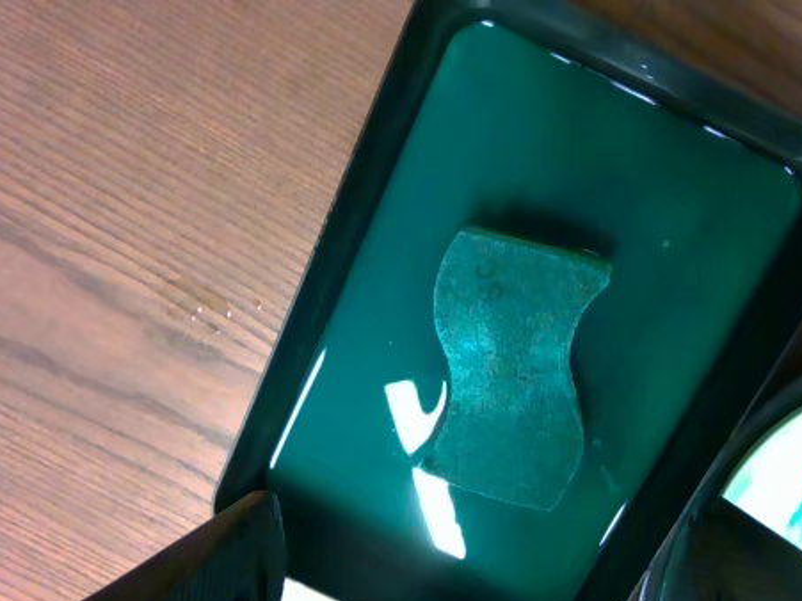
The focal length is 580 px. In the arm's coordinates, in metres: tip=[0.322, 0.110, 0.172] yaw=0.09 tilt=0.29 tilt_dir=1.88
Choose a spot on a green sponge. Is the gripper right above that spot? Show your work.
Green sponge: pixel (514, 285)
Going straight down, the gripper lands at: (506, 337)
Error right in the image ≈ 0.003 m
Error up in the image ≈ 0.023 m
Image right, in the arm's axes = (cos(yaw), sin(yaw)) = (cos(0.09), sin(0.09)) = (0.996, 0.090)
Image up, in the arm's axes = (-sin(yaw), cos(yaw)) = (-0.090, 0.996)
Move = error right × image right + error up × image up = 0.003 × (0.996, 0.090) + 0.023 × (-0.090, 0.996) = (0.001, 0.023) m
Target = tip + move = (0.322, 0.110) + (0.001, 0.023) = (0.323, 0.133) m
Distance to move = √(0.001² + 0.023²) = 0.023 m
Lined up (within 0.02 m)? 0.023 ≥ 0.02, so no
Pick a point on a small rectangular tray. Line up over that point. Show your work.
Small rectangular tray: pixel (352, 568)
Going straight down, the gripper lands at: (506, 337)
Error right in the image ≈ -0.075 m
Error up in the image ≈ -0.122 m
Image right, in the arm's axes = (cos(yaw), sin(yaw)) = (cos(0.09), sin(0.09)) = (0.996, 0.090)
Image up, in the arm's axes = (-sin(yaw), cos(yaw)) = (-0.090, 0.996)
Move = error right × image right + error up × image up = -0.075 × (0.996, 0.090) + (-0.122) × (-0.090, 0.996) = (-0.064, -0.128) m
Target = tip + move = (0.322, 0.110) + (-0.064, -0.128) = (0.258, -0.018) m
Distance to move = √((-0.064)² + (-0.128)²) = 0.143 m
Already lined up (within 0.02 m)? 0.143 ≥ 0.02, so no
